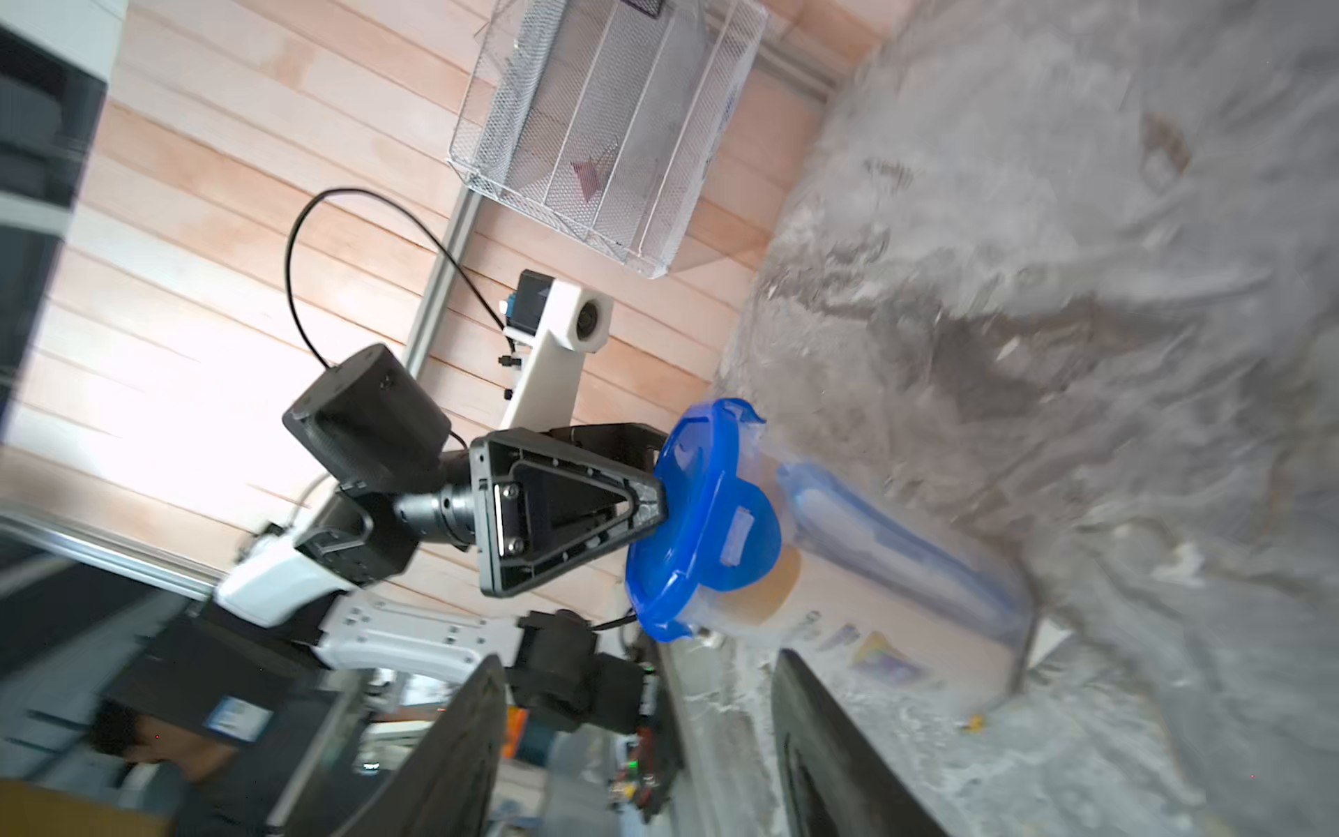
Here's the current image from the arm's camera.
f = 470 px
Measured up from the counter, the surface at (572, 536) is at 18 cm.
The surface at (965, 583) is 3 cm above the counter.
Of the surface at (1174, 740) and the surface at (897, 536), the surface at (897, 536) is higher.
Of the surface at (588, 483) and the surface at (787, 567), the surface at (588, 483) is higher.
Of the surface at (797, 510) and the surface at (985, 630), the surface at (797, 510) is higher.
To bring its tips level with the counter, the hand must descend 16 cm.
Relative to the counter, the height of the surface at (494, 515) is 21 cm.
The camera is 20 cm above the counter.
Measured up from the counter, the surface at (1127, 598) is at 0 cm.
